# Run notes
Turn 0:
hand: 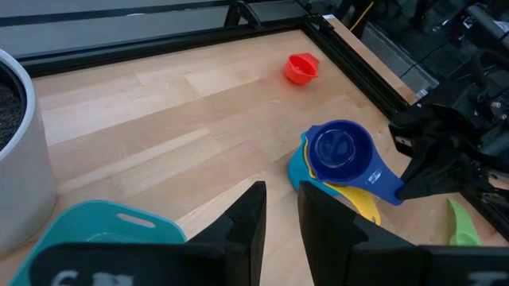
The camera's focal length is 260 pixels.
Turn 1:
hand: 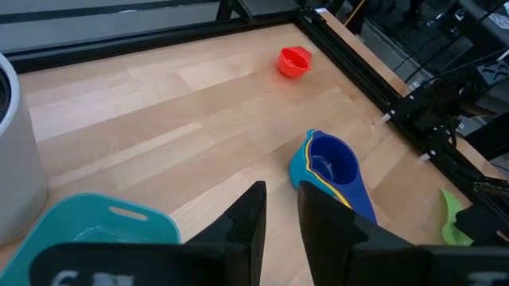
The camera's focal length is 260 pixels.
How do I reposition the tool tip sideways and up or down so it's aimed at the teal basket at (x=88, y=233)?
Left by 6.7 inches, down by 4.1 inches
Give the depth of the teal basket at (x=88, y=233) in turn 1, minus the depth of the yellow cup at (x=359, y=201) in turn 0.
-2.9 inches
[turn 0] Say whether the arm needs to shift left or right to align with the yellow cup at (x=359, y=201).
Right
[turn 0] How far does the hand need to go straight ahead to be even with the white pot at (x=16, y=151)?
1.5 inches
